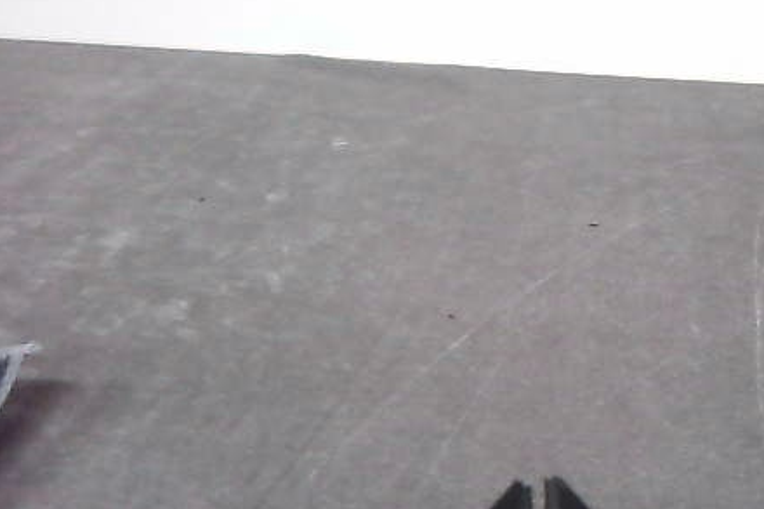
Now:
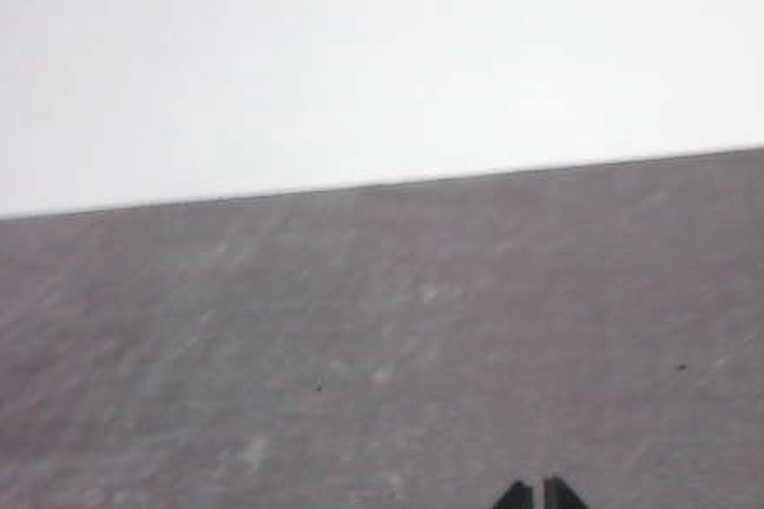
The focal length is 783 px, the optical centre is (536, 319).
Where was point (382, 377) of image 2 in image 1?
[274, 198]
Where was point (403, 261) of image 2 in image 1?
[314, 116]
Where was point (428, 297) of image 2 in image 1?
[336, 145]
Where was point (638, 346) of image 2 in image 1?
[551, 204]
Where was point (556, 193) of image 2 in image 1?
[484, 87]
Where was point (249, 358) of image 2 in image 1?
[126, 167]
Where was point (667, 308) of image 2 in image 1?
[585, 181]
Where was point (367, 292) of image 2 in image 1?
[270, 134]
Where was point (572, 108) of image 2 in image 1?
[511, 8]
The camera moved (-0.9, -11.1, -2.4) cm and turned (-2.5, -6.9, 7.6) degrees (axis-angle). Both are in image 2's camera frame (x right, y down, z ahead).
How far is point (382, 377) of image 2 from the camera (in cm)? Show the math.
In image 1: (274, 198)
Lens distortion: small
With the camera's turn undone = (274, 198) rotated by (2.5, 6.9, -7.6) degrees = (358, 196)
Disparity in y = 196 - 377 = -181 px
Pixels from centre = 196 - 319 = -123 px
Depth = (focal length * move down - pixels from centre * move ahead) / disparity = (783 * (-11.1) - (-123) * (-2.4)) / (-181) = (-8691.3 - 295.2) / (-181) = -8986.5 / (-181) = 49.6 cm
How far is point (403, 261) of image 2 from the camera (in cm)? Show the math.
In image 1: (314, 116)
Lens distortion: small
With the camera's turn undone = (314, 116) rotated by (2.5, 6.9, -7.6) degrees = (384, 110)
Disparity in y = 110 - 261 = -151 px
Pixels from centre = 110 - 319 = -209 px
Depth = (focal length * move down - pixels from centre * move ahead) / disparity = (783 * (-11.1) - (-209) * (-2.4)) / (-151) = (-8691.3 - 501.6) / (-151) = -9192.9 / (-151) = 60.9 cm
